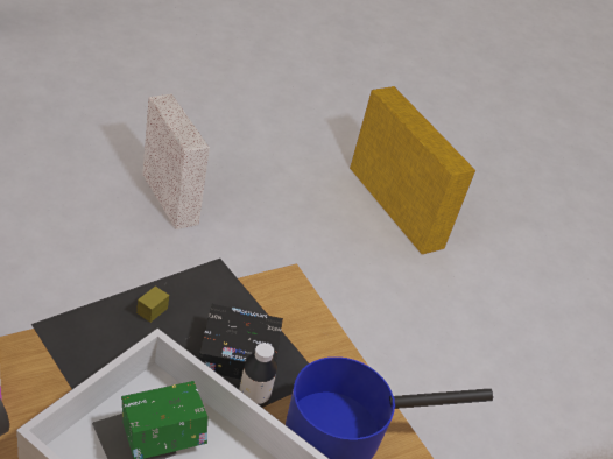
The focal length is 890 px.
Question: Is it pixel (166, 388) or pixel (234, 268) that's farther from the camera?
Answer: pixel (234, 268)

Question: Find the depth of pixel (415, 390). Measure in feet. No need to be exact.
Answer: approximately 9 feet

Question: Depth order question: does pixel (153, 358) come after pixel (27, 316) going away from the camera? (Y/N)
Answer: N

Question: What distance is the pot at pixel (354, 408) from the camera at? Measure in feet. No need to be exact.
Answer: approximately 5 feet

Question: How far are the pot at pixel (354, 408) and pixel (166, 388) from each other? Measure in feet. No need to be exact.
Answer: approximately 1 foot

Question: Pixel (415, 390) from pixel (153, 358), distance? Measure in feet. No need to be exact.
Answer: approximately 4 feet

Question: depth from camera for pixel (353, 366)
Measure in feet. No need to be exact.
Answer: approximately 5 feet

